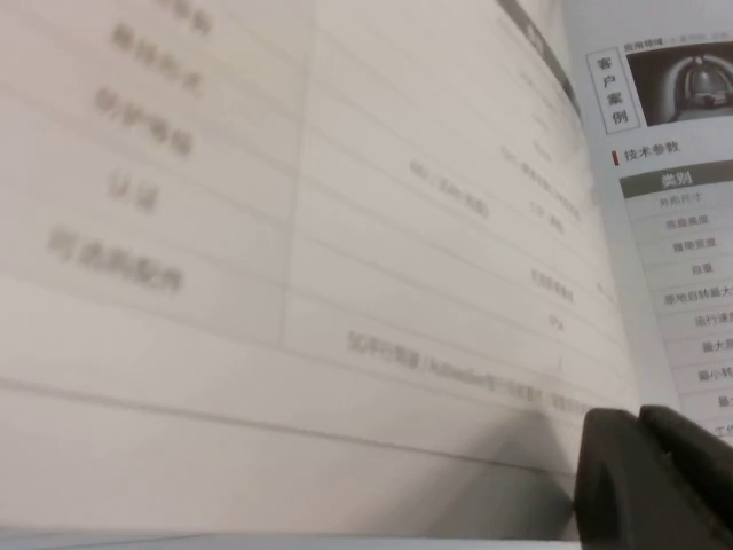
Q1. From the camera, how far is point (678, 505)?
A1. 8.0 cm

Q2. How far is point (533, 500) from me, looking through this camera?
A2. 11.3 cm

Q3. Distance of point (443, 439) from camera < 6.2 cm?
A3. nope

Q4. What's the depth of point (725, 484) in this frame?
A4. 8.6 cm

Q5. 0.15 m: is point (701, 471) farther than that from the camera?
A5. nope

